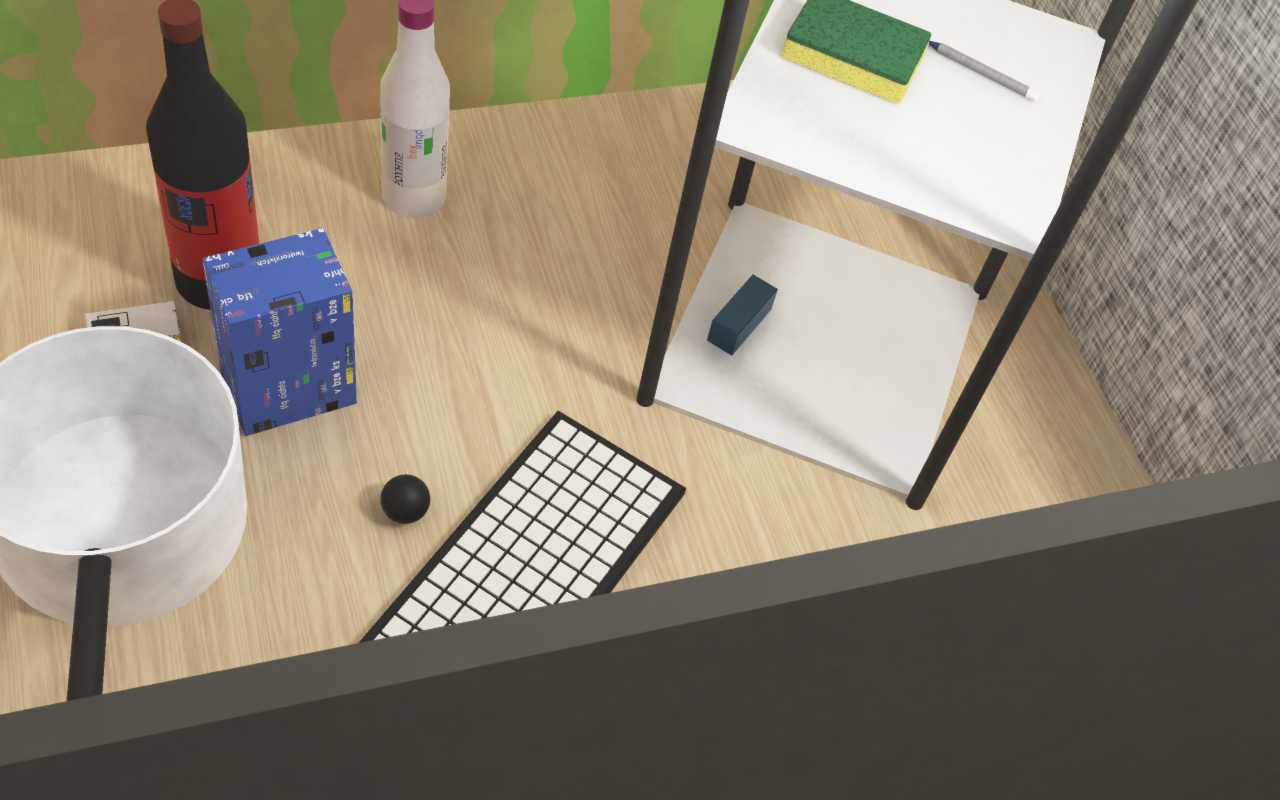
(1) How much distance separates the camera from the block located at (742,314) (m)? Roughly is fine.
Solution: 1.3
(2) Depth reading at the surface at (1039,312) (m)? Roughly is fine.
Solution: 1.4
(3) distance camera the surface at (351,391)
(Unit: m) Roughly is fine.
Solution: 1.3
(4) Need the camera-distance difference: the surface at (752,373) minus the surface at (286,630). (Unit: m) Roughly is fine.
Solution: 0.2
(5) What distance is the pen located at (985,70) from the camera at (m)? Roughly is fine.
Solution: 1.1
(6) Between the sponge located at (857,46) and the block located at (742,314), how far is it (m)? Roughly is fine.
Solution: 0.3
